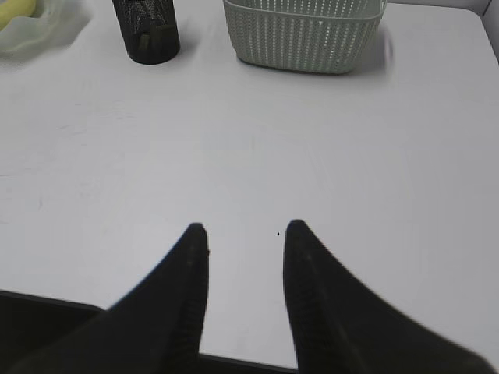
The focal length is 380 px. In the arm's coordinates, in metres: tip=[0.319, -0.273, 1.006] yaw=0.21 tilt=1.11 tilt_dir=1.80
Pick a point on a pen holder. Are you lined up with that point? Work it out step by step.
Pen holder: at (146, 29)
Where the gripper would land if it went straight down: below the picture
Gap right in the picture ≈ -0.129 m
Gap up in the picture ≈ 0.401 m
Picture right, in the arm's axes = (cos(yaw), sin(yaw)) = (cos(0.21), sin(0.21)) = (0.978, 0.208)
Picture up, in the arm's axes = (-sin(yaw), cos(yaw)) = (-0.208, 0.978)
Move = gap right × picture right + gap up × picture up = -0.129 × (0.978, 0.208) + 0.401 × (-0.208, 0.978) = (-0.210, 0.365) m
New position = tip + move = (0.319, -0.273) + (-0.210, 0.365) = (0.109, 0.092) m
Length of the move = √((-0.210)² + 0.365²) = 0.421 m
Lined up (within 0.02 m)? 0.421 ≥ 0.02, so no
